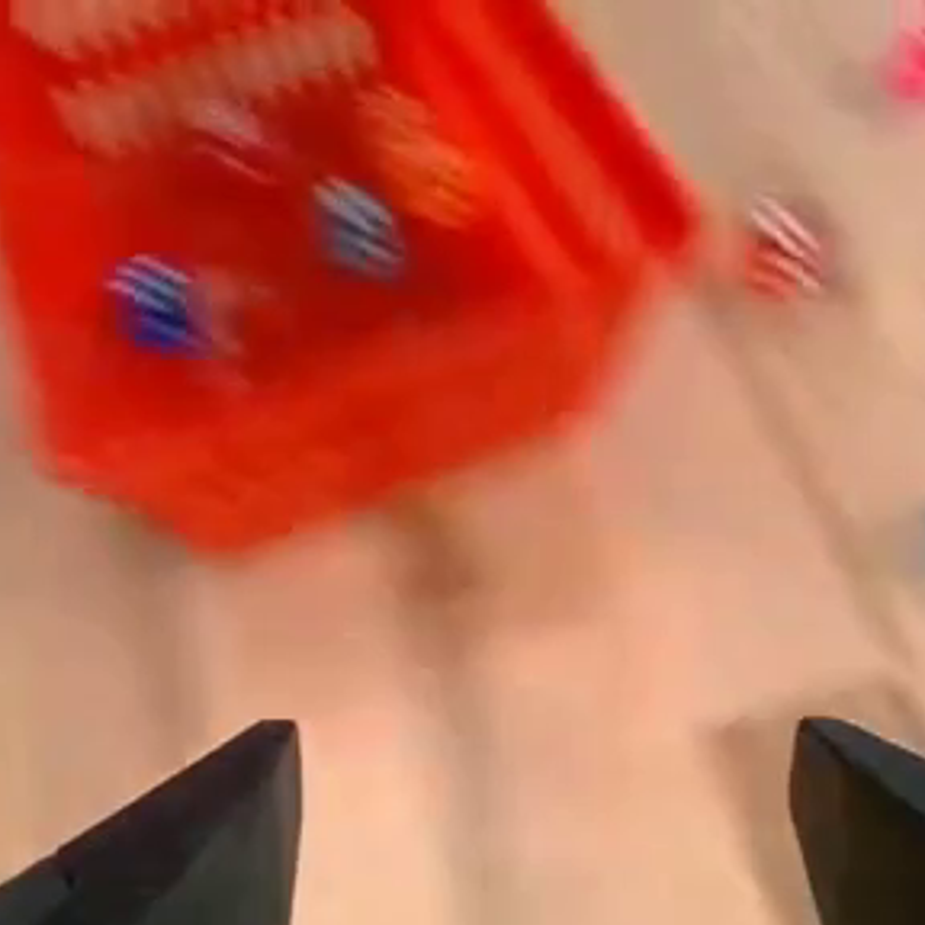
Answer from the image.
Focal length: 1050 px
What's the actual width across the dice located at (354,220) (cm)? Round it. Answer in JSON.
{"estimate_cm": 2}
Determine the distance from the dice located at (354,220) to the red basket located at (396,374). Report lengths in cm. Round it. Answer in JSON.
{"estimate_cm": 9}
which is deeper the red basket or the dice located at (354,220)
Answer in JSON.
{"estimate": "dice"}
